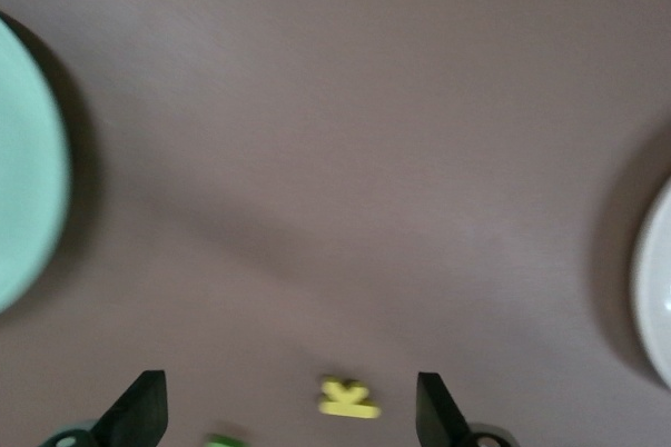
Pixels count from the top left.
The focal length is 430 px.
In this wrist-cam shot, is the plate @ (15, 174) on the left or the right side of the fingers?
Left
How far ahead of the fingertips is the plate @ (15, 174), measured along the gripper's pointing direction?
~87 mm
